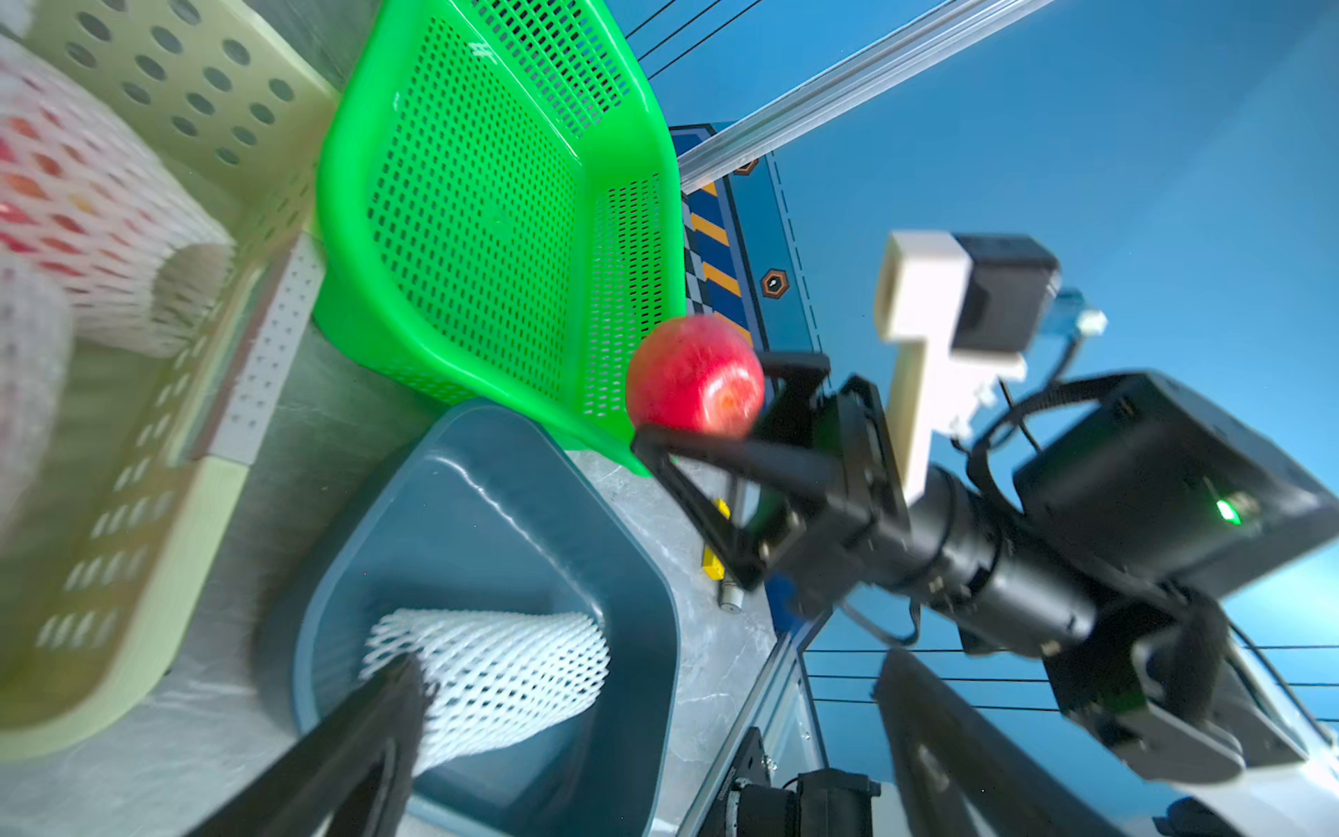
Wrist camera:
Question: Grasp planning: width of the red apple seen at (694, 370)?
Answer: approx. 6 cm

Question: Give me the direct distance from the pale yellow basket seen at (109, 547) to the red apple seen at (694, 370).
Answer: approx. 19 cm

